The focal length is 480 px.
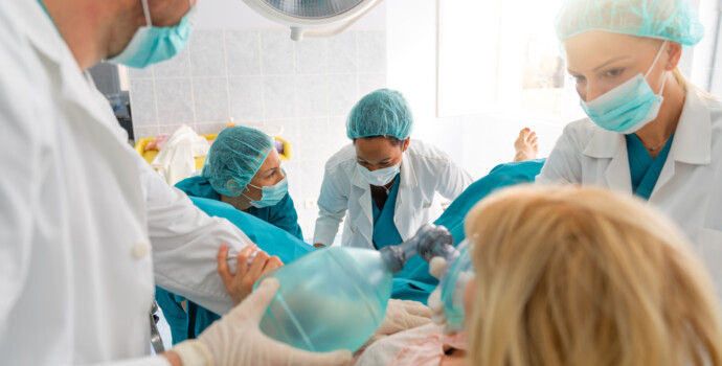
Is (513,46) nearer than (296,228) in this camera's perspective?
No

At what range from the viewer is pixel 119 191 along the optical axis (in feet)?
2.43

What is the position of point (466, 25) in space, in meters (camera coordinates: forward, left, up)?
(3.61, -0.79, 1.18)

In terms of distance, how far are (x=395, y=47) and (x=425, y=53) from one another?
0.93 feet

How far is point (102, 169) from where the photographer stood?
0.72 metres

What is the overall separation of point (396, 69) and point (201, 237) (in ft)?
10.1

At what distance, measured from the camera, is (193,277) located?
1067 mm

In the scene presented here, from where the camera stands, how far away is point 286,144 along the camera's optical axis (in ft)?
10.7

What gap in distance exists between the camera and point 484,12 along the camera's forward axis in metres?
3.72

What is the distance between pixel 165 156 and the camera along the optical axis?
2930 mm

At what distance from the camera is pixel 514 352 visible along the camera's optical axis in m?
0.58

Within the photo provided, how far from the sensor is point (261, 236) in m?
1.42

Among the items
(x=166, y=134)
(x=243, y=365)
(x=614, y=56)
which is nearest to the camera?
(x=243, y=365)

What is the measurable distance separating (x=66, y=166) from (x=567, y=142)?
122 cm

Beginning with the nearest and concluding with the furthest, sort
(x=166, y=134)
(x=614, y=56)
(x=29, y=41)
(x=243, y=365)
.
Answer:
(x=29, y=41), (x=243, y=365), (x=614, y=56), (x=166, y=134)

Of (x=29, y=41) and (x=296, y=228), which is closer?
(x=29, y=41)

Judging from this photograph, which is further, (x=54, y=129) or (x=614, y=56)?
(x=614, y=56)

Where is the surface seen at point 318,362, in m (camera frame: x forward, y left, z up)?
(0.78, 0.07, -0.29)

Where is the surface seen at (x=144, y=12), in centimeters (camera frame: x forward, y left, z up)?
(76, 34, 27)

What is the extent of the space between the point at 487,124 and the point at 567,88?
91 centimetres

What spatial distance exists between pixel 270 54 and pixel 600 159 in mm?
2645

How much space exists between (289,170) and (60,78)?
10.0ft

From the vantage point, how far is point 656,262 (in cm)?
57
